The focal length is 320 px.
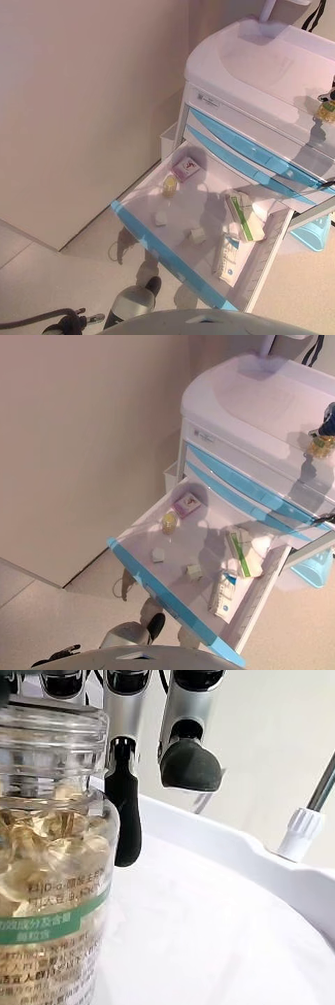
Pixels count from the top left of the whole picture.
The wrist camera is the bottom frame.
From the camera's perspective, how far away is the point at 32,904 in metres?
0.07

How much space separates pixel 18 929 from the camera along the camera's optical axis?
0.07 metres

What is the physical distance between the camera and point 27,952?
7.3 centimetres

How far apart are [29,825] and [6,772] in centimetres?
1.3

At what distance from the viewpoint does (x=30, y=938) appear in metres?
0.07

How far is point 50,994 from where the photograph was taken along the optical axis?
0.08 metres

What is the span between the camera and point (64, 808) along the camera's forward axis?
0.07 meters

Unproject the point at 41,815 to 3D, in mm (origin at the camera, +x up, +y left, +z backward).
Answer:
(5, 29, -68)

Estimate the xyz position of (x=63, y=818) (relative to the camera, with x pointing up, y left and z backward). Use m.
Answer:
(0.005, 0.025, -0.072)

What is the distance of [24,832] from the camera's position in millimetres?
66

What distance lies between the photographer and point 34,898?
7.0 centimetres

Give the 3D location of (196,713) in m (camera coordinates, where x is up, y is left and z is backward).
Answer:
(0.042, -0.009, -0.109)

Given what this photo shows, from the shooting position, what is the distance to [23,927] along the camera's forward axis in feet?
0.23
